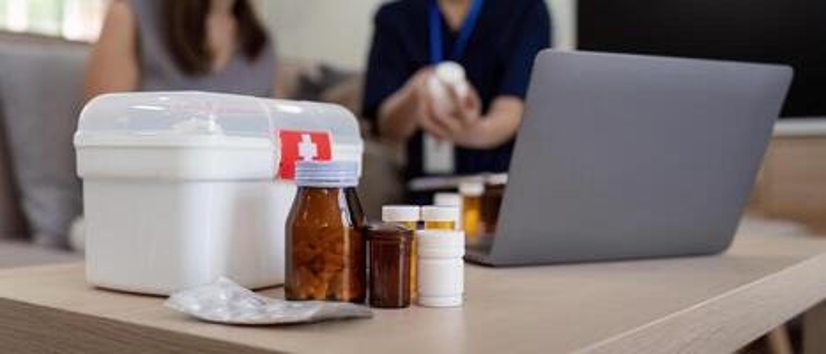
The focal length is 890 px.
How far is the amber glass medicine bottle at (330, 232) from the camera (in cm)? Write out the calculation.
Edge pixels: (325, 160), (324, 300)
Real size ≈ 9.7 cm
Size in pixels = √((325 − 324)² + (300 − 160)²) = 140 px
Distance from the camera = focal length × real size / size in pixels = 890 × 9.7 / 140 = 61.7 cm
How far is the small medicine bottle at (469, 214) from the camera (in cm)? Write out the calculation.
Edge pixels: (473, 179), (468, 241)
Real size ≈ 7.7 cm
Size in pixels = √((473 − 468)² + (241 − 179)²) = 62 px
Distance from the camera = focal length × real size / size in pixels = 890 × 7.7 / 62 = 110.5 cm
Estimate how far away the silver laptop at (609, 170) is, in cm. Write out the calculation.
Edge pixels: (469, 259), (790, 68)
Real size ≈ 36.3 cm
Size in pixels = √((790 − 469)² + (259 − 68)²) = 374 px
Distance from the camera = focal length × real size / size in pixels = 890 × 36.3 / 374 = 86.4 cm
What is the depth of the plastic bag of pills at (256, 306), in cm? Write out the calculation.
Edge pixels: (166, 301), (372, 314)
Real size ≈ 12.9 cm
Size in pixels = √((372 − 166)² + (314 − 301)²) = 206 px
Distance from the camera = focal length × real size / size in pixels = 890 × 12.9 / 206 = 55.7 cm
